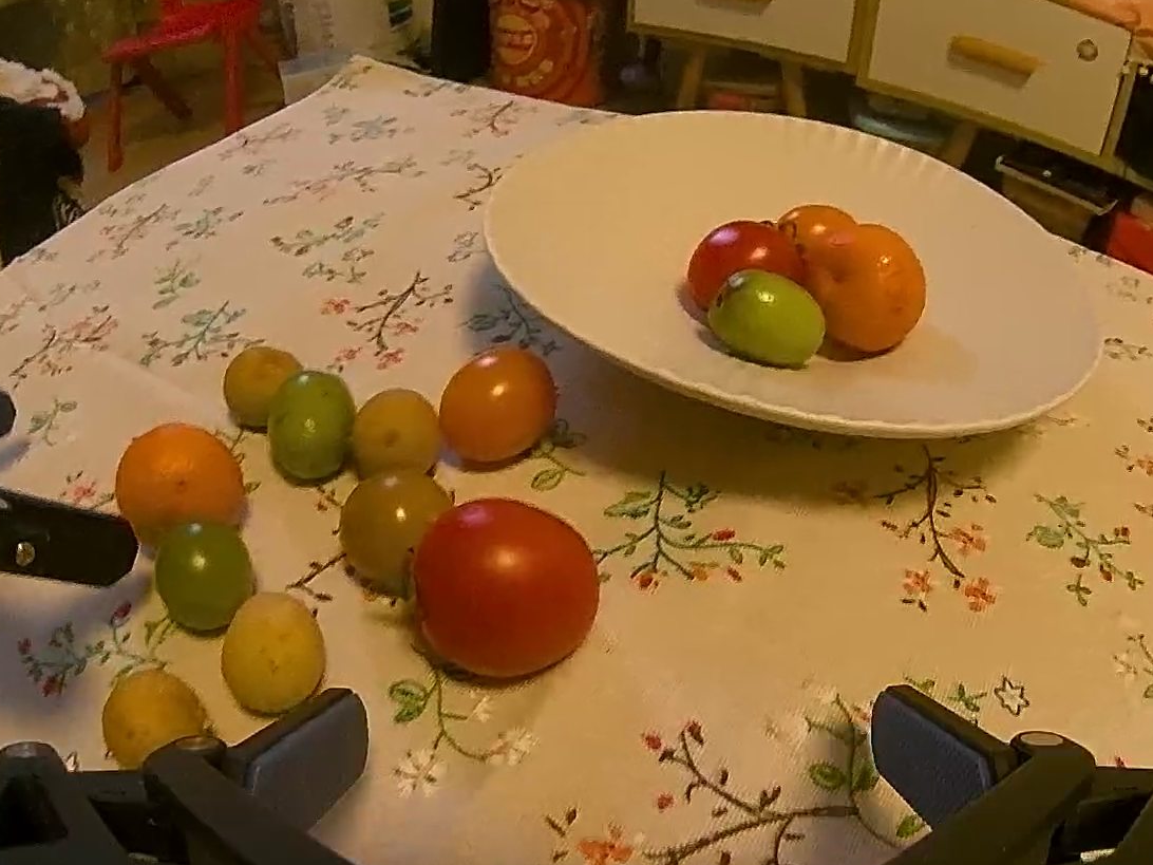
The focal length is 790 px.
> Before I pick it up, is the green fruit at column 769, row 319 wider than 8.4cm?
no
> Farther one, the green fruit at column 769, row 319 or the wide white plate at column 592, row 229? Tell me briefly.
The wide white plate.
